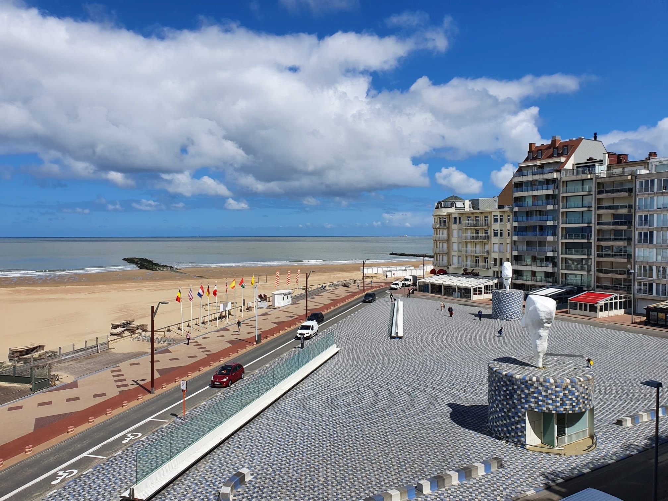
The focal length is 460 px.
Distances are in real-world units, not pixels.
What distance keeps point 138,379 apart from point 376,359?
17.7m

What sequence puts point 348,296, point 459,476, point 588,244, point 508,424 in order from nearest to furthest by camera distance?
point 459,476 → point 508,424 → point 588,244 → point 348,296

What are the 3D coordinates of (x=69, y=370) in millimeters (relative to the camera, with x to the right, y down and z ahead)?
(-21342, 9728, 37250)

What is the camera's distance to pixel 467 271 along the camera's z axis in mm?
79062

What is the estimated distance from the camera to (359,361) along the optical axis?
114ft

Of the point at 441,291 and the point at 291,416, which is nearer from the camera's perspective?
the point at 291,416

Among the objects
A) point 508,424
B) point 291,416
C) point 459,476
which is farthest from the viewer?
point 291,416

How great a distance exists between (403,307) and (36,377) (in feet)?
127

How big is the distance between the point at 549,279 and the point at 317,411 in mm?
50685

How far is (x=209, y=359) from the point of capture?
1517 inches

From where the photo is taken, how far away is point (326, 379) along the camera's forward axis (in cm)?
3072

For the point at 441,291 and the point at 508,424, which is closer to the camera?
the point at 508,424

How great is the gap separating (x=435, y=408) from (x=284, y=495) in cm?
1091

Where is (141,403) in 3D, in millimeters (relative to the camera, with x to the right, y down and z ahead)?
(-11964, 9511, 28688)

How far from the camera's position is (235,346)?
4294cm

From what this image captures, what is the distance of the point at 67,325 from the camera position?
57.5 meters

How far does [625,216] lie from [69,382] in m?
60.9

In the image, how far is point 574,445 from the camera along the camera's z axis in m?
20.1

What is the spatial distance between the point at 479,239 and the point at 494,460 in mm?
61638

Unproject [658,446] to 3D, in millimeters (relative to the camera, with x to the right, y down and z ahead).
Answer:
(14052, 8471, 19969)

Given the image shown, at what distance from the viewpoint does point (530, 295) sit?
74.2 ft

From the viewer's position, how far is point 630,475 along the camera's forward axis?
17875 millimetres

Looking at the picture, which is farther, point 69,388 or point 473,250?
point 473,250
